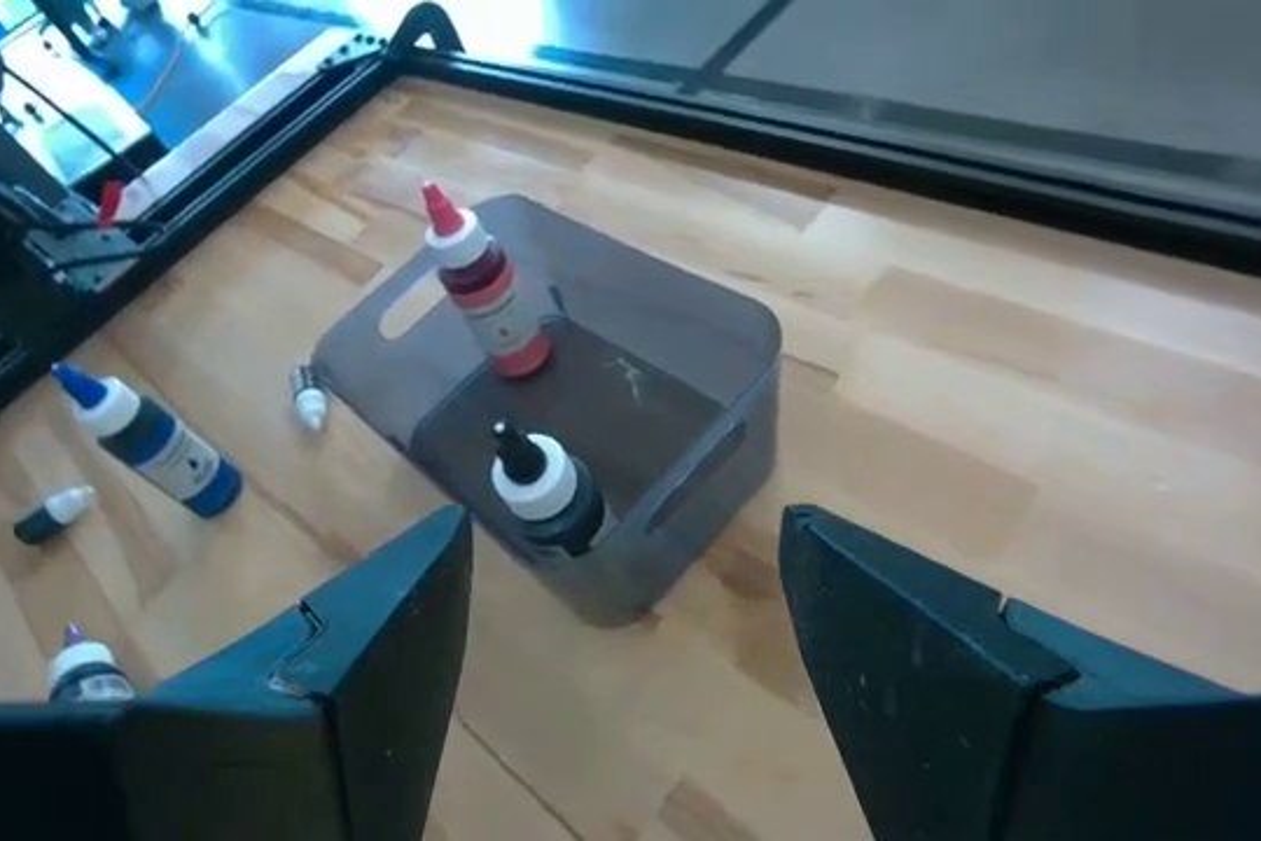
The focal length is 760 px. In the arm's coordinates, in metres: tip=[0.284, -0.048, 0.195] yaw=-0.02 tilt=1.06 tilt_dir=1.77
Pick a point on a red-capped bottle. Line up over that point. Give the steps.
Red-capped bottle: at (477, 276)
Where the gripper would land: (815, 816)
Gap right in the image ≈ -0.108 m
Gap up in the image ≈ 0.227 m
Image right, in the arm's axes = (cos(yaw), sin(yaw)) = (cos(-0.02), sin(-0.02)) = (1.000, -0.020)
Image up, in the arm's axes = (-sin(yaw), cos(yaw)) = (0.020, 1.000)
Move = gap right × image right + gap up × image up = -0.108 × (1.000, -0.020) + 0.227 × (0.020, 1.000) = (-0.103, 0.229) m
Target = tip + move = (0.284, -0.048) + (-0.103, 0.229) = (0.181, 0.181) m
Length of the move = √((-0.103)² + 0.229²) = 0.251 m
Lined up before the move (within 0.02 m)? 0.251 ≥ 0.02, so no
